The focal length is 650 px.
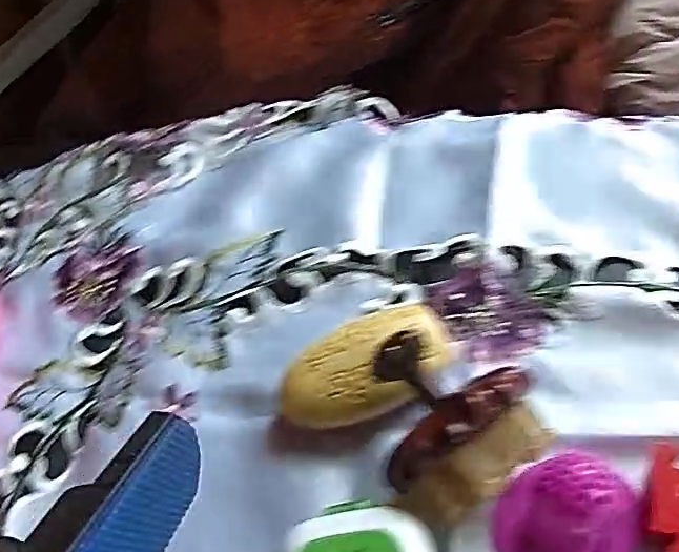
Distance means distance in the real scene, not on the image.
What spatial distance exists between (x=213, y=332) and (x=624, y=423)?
19.7cm

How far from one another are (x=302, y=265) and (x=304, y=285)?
0.48 inches

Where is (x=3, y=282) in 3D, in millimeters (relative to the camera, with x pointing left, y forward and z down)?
(231, 400, 8)

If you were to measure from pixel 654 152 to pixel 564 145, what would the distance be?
0.176ft

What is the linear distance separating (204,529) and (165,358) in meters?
0.09

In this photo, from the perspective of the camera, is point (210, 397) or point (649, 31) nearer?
point (210, 397)

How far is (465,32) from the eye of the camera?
1.827 ft

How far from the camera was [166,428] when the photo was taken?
0.367 ft

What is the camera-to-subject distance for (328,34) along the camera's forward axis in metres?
0.59

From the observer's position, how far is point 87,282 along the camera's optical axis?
0.38m

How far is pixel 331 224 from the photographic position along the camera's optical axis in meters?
0.36

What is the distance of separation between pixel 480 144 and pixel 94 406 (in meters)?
0.27

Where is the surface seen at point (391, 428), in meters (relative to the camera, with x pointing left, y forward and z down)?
(-0.020, 0.266, 0.064)

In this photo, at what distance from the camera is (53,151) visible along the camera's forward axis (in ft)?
1.72

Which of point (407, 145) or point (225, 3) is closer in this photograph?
point (407, 145)

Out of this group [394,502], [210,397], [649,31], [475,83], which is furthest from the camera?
[475,83]

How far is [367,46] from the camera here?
581 millimetres

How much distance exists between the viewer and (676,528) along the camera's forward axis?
7.64 inches

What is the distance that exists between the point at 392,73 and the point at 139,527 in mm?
563

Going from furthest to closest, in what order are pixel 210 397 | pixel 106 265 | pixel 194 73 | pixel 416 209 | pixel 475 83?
pixel 194 73
pixel 475 83
pixel 106 265
pixel 416 209
pixel 210 397

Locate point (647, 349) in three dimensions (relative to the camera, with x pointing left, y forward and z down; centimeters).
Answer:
(-13.3, 25.8, 3.4)

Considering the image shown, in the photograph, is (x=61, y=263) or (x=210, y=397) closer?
(x=210, y=397)

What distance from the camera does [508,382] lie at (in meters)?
0.21
